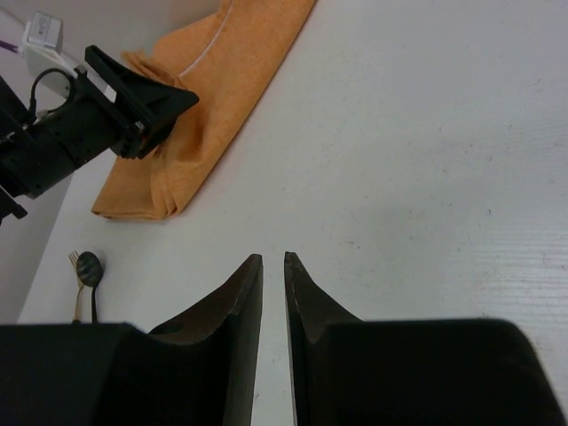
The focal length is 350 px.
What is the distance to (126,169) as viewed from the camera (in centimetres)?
55.0

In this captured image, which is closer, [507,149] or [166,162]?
[507,149]

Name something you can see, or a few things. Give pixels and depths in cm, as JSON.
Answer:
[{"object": "cloth", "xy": [214, 89], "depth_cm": 47.9}]

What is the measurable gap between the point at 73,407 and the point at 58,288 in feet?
2.16

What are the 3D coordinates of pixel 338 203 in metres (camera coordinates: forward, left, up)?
(0.330, -0.050, 0.011)

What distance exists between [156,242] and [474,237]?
37.5cm

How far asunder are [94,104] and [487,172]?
1.217ft

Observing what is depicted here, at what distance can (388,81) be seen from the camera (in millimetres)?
340

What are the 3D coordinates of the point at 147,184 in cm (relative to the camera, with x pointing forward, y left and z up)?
(49.5, 19.5, 4.5)

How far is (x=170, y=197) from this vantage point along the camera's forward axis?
0.44 meters

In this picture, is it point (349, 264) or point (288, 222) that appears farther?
point (288, 222)

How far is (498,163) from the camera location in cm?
26.5

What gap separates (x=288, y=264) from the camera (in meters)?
0.13

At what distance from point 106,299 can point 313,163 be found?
349 millimetres

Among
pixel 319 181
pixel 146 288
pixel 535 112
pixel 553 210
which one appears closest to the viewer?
pixel 553 210

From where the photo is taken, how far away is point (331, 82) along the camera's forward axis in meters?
0.38

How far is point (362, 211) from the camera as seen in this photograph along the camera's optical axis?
0.31 m

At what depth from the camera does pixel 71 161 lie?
13.65 inches
